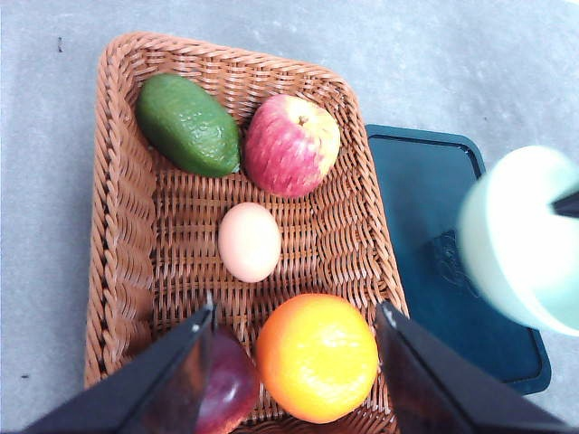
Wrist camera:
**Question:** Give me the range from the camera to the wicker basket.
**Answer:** Approx. 28.8 centimetres

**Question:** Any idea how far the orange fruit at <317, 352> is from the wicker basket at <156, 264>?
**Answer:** Approx. 12.8 centimetres

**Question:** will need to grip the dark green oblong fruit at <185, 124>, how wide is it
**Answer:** Approx. 5.4 centimetres

